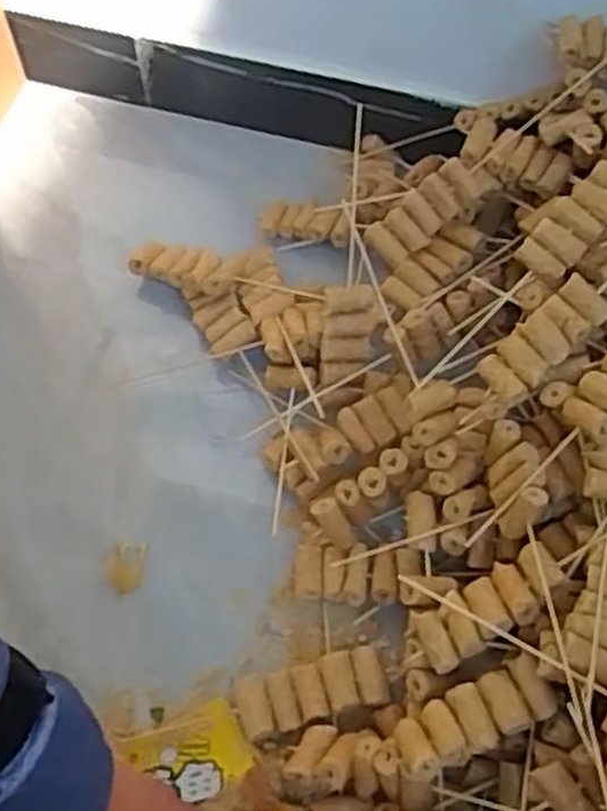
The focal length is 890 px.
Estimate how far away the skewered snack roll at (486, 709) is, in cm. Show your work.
Edge pixels: (399, 758), (549, 683)
Actual span ≈ 9.9 cm
Span in the image = √((549 − 399)² + (758 − 683)²) = 168 px
Depth = focal length × actual span ÷ span in the image = 890 × 9.9 ÷ 168 = 52.4 cm
